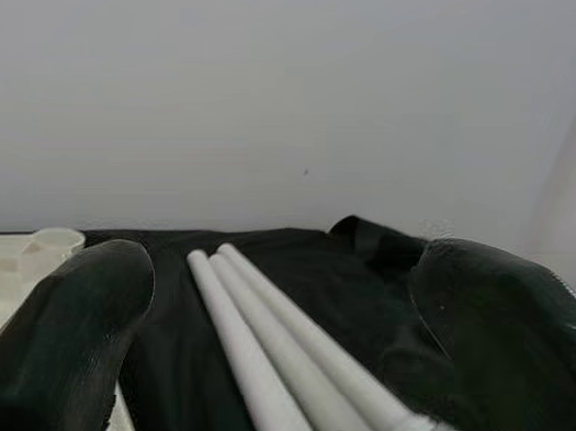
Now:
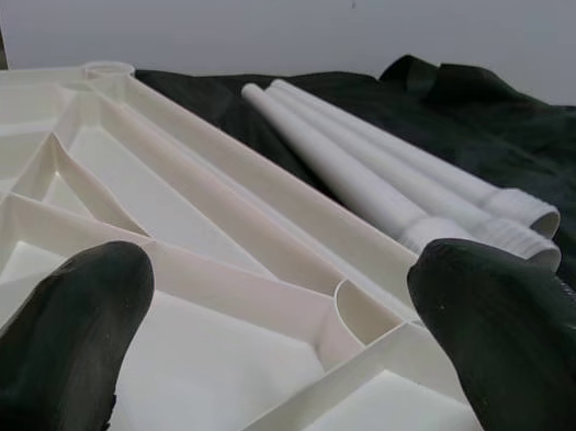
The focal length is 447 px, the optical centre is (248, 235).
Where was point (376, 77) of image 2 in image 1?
[326, 231]
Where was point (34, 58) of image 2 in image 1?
out of view
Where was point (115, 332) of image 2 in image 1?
on the gripper
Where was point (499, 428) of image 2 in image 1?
on the gripper
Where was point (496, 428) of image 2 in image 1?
on the gripper
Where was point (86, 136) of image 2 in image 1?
hidden
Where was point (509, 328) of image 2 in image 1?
on the gripper
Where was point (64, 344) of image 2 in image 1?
on the gripper
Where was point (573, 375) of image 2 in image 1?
on the gripper
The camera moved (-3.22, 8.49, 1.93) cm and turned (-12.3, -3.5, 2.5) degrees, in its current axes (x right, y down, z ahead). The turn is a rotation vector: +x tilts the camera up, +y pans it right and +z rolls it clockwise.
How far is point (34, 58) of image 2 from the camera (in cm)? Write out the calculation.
Match in image 1: out of view, so can't triangulate
Depth ≈ 53.3 cm
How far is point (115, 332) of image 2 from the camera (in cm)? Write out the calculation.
Match in image 1: it moves with the camera, so can't triangulate
Depth ≈ 8.1 cm
